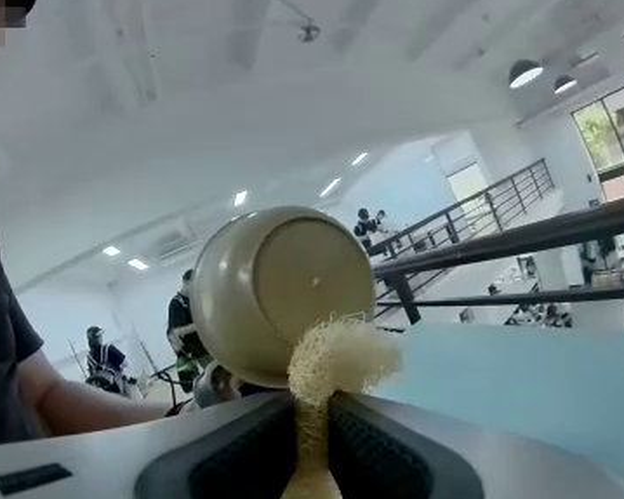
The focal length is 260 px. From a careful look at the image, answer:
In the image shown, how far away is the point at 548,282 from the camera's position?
186.47 inches

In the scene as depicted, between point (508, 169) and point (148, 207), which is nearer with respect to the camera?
point (148, 207)

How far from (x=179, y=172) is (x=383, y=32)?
133.79 inches

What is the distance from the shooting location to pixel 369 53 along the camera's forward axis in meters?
3.468

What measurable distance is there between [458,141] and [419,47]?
2315 millimetres

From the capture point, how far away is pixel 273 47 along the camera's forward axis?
2.746m

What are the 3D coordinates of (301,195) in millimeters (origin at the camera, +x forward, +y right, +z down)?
(6012, -242, -1254)

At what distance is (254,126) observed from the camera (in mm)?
2902

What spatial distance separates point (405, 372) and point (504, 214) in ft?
17.477

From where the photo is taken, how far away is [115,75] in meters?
1.824

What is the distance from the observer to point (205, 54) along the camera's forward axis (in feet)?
7.936

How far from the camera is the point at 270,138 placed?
9.754ft

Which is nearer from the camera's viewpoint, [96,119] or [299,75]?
[96,119]

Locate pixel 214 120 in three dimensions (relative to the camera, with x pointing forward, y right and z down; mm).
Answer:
(2721, -1094, -1468)

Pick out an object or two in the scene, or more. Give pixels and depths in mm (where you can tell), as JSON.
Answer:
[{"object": "bowl", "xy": [270, 289]}, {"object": "yellow sponge", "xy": [320, 395], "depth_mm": 98}]

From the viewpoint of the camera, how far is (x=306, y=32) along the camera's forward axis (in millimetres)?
1894

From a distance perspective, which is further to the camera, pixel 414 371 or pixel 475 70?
pixel 475 70

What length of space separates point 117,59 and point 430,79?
4.768m
